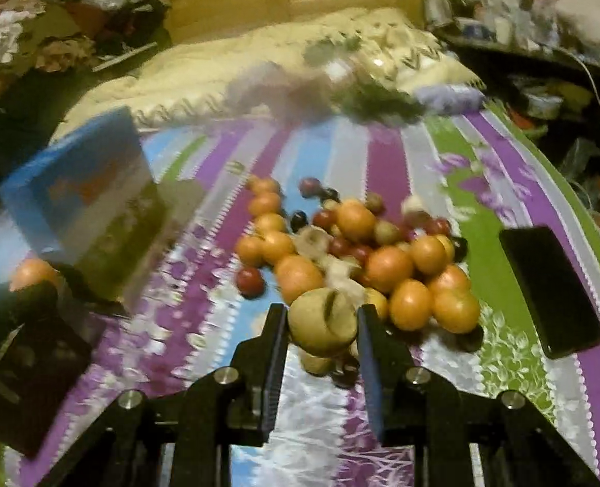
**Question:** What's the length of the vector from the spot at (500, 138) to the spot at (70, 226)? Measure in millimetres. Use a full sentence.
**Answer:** Going straight from the spot at (500, 138) to the spot at (70, 226) covers 649 mm.

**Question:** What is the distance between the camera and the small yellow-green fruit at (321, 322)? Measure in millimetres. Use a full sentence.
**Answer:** Along the camera's viewing axis, the small yellow-green fruit at (321, 322) is 109 mm out.

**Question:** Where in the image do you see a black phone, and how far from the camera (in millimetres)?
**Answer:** (551, 289), 239 mm

